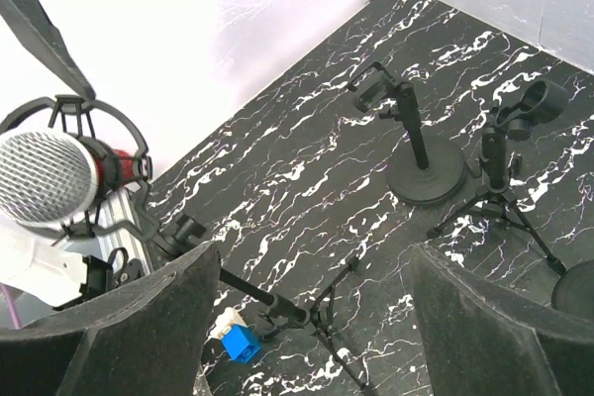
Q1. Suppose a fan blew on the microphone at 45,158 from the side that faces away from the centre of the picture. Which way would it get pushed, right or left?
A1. right

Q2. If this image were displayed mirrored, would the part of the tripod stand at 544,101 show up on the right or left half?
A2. left

